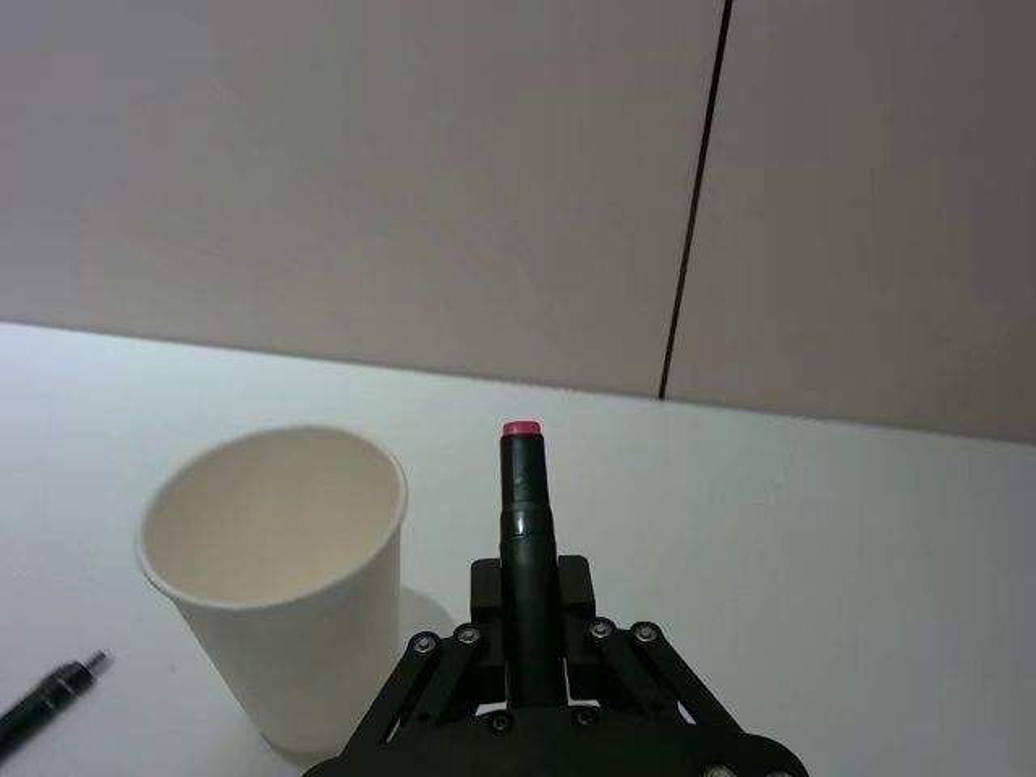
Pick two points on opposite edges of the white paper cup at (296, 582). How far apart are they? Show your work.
Real size ≈ 8.0 cm
Edge pixels: (206, 649), (405, 503)
Size in the image = sqrt((405 - 206)^2 + (649 - 503)^2) = 247 px
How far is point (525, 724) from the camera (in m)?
0.115
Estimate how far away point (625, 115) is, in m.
0.373
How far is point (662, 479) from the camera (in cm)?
40.7
